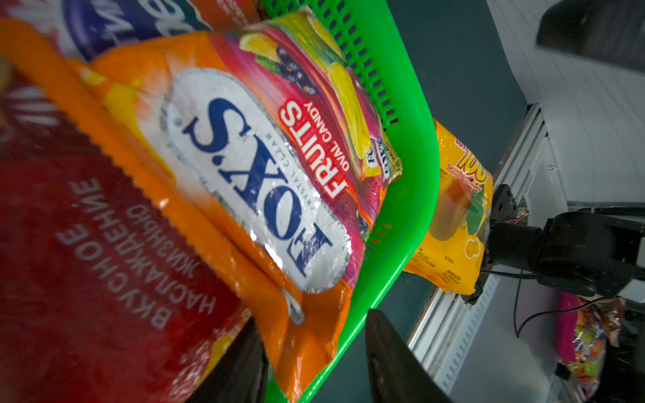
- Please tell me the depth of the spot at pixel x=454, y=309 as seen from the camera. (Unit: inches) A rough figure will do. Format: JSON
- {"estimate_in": 14}
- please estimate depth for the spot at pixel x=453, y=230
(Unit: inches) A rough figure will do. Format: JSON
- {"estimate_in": 9}
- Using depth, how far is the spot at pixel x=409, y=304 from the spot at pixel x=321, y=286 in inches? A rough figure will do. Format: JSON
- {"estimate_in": 10}
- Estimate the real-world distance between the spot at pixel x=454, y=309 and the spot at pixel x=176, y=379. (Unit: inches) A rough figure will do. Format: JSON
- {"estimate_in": 15}
